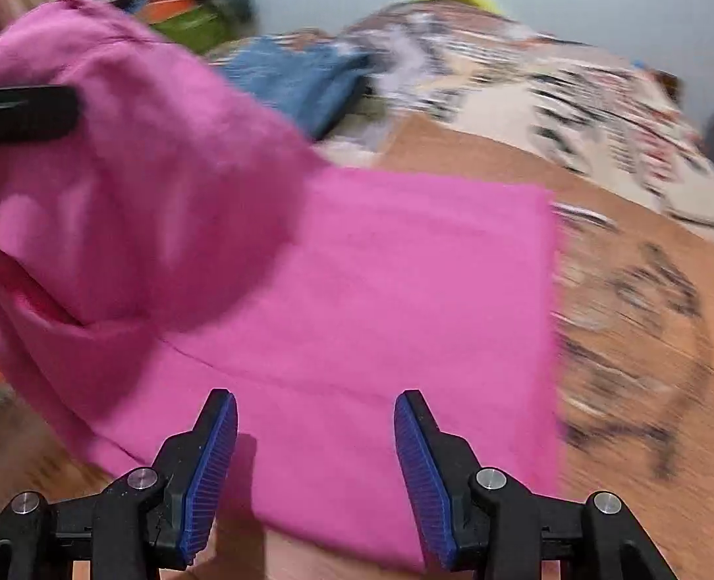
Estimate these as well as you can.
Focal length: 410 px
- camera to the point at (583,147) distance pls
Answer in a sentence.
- Along the camera's viewing axis, the point at (583,147) is 34.2 cm out.
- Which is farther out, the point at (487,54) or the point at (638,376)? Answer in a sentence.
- Of the two, the point at (487,54) and the point at (638,376), the farther is the point at (487,54).
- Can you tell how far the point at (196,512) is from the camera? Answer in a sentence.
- The depth of the point at (196,512) is 6.7 cm.
